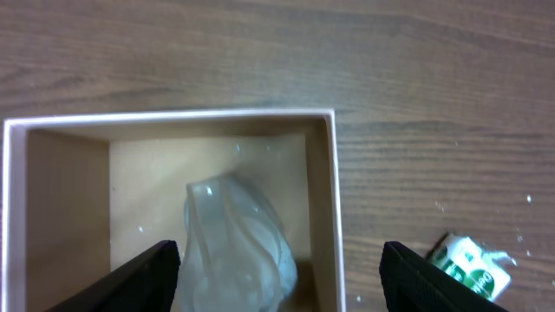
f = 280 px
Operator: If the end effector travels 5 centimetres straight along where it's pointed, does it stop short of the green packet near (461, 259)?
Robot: Yes.
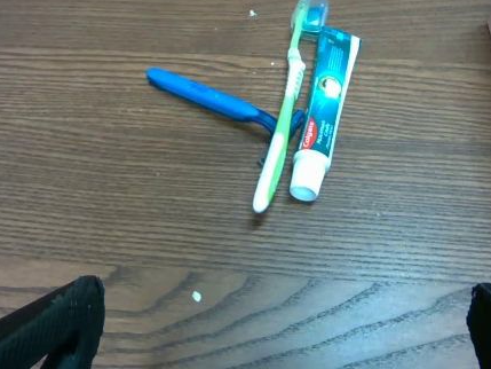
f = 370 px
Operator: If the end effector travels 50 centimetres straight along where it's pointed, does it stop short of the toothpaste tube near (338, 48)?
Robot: No.
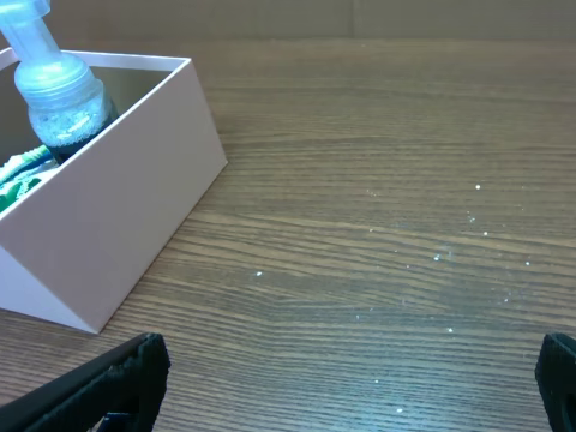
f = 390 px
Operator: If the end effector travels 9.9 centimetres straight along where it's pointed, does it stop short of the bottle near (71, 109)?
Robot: Yes.
